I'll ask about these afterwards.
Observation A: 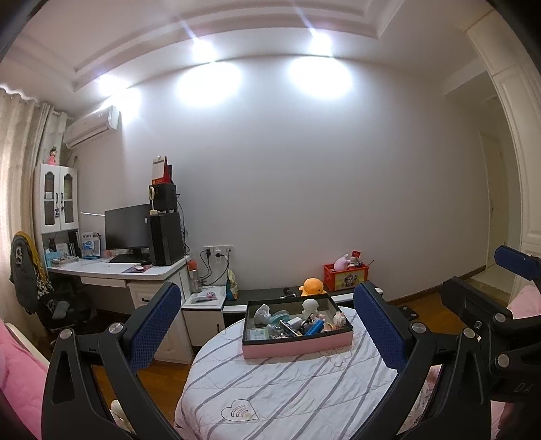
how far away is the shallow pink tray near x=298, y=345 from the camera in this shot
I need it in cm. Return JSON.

{"answer_cm": 43}

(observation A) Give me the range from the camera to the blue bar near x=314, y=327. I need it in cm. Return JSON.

{"answer_cm": 48}

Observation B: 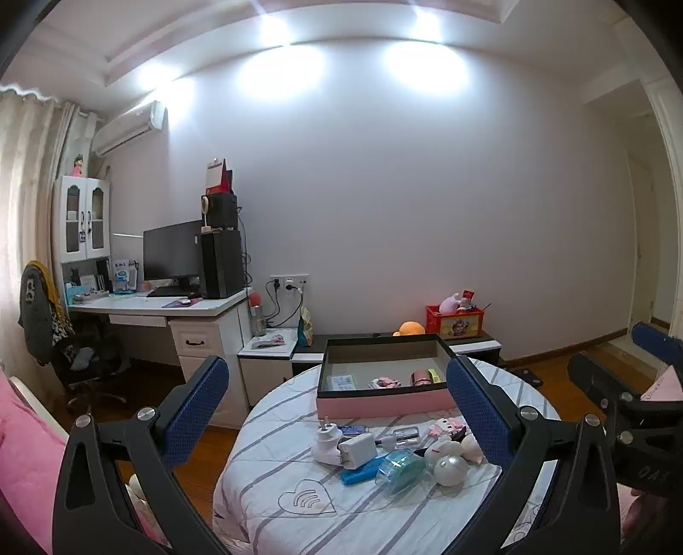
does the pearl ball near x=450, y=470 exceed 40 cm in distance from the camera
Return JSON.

{"answer": false}

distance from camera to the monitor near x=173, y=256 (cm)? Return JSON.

{"answer_cm": 146}

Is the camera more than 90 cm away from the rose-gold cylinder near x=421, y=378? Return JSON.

{"answer": false}

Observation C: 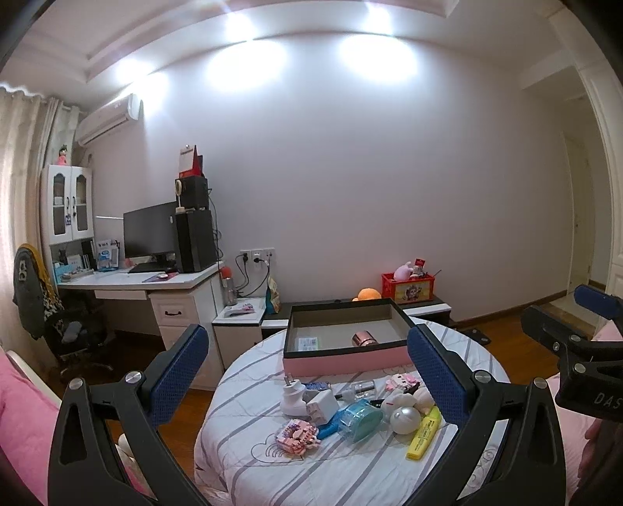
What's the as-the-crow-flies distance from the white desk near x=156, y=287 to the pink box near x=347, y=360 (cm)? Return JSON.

{"answer_cm": 111}

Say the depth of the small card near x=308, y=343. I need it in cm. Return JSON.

{"answer_cm": 47}

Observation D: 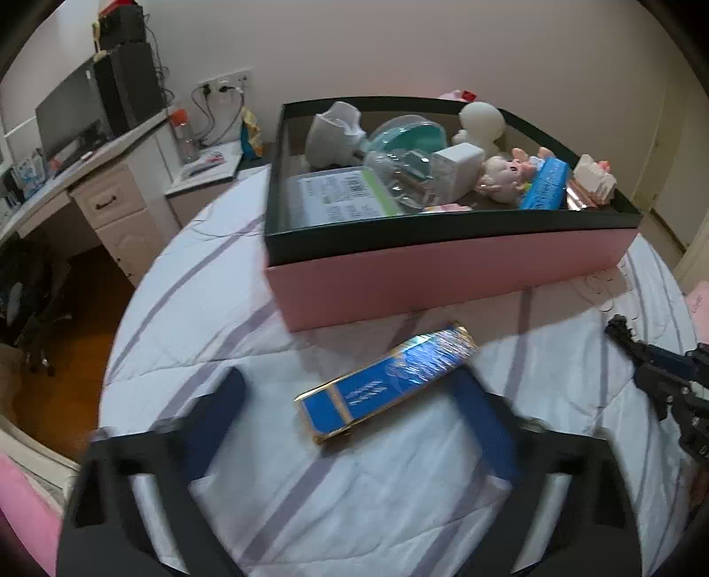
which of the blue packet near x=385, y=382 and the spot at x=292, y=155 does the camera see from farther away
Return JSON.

{"answer": "spot at x=292, y=155"}

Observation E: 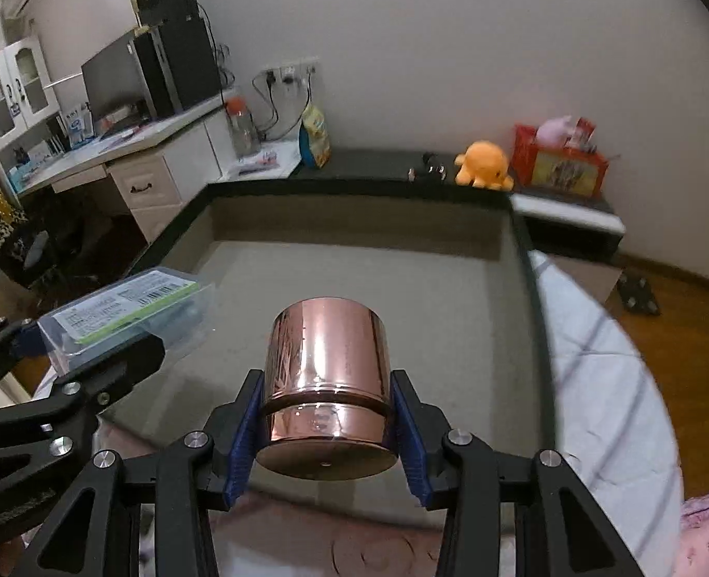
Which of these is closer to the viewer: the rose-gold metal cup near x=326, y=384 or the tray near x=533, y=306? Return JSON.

{"answer": "rose-gold metal cup"}

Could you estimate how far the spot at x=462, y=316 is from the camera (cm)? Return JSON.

{"answer_cm": 20}

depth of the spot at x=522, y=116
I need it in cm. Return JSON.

{"answer_cm": 93}

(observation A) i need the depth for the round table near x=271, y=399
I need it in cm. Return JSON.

{"answer_cm": 29}

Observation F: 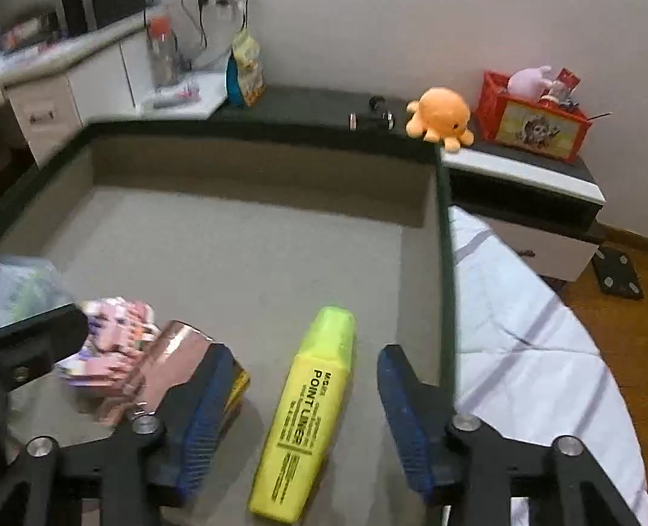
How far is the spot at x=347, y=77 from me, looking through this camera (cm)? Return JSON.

{"answer_cm": 110}

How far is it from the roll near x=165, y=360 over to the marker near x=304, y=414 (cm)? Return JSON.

{"answer_cm": 6}

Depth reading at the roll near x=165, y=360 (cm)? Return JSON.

{"answer_cm": 13}

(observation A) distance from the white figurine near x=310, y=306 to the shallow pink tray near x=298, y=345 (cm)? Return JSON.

{"answer_cm": 17}

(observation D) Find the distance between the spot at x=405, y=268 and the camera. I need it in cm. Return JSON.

{"answer_cm": 11}

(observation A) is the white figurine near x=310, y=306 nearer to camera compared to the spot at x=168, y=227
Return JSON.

{"answer": true}

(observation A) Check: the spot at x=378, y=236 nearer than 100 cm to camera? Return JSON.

{"answer": false}

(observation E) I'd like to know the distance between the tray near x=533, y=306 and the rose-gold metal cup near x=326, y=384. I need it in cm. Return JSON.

{"answer_cm": 13}

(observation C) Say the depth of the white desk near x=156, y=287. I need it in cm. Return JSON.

{"answer_cm": 110}

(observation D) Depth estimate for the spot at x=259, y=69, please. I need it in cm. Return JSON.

{"answer_cm": 81}

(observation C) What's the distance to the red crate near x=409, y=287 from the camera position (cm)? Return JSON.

{"answer_cm": 140}

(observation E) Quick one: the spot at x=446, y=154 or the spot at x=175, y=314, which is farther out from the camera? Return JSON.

{"answer": "spot at x=446, y=154"}

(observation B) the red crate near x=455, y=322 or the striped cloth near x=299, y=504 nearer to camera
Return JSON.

{"answer": "striped cloth"}

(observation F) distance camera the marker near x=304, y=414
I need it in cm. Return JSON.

{"answer_cm": 14}

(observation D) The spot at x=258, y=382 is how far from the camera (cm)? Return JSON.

{"answer_cm": 11}

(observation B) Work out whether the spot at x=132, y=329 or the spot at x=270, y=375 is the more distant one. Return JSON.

{"answer": "spot at x=132, y=329"}

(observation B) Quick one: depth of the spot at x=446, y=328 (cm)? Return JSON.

{"answer_cm": 138}

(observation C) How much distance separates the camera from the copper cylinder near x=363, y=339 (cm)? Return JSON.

{"answer_cm": 45}

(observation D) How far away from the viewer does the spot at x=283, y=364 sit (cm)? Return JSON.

{"answer_cm": 12}

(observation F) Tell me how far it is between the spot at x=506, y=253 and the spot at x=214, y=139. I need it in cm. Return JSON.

{"answer_cm": 21}

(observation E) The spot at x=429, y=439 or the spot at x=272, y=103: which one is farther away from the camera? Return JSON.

{"answer": "spot at x=272, y=103"}

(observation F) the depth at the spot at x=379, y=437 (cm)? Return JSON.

{"answer_cm": 15}

